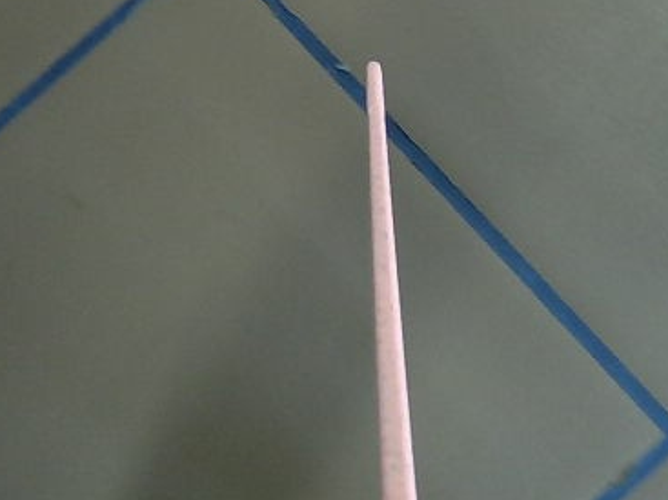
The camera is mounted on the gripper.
viewer distance to pixel 50,279 (metres) = 0.504
viewer distance to pixel 275,64 (metres) = 0.507
viewer distance to pixel 576,428 (metres) = 0.482
viewer distance to pixel 31,179 (metres) = 0.509
viewer distance to pixel 479,215 (metres) = 0.494
viewer distance to pixel 543,131 (metres) = 0.496
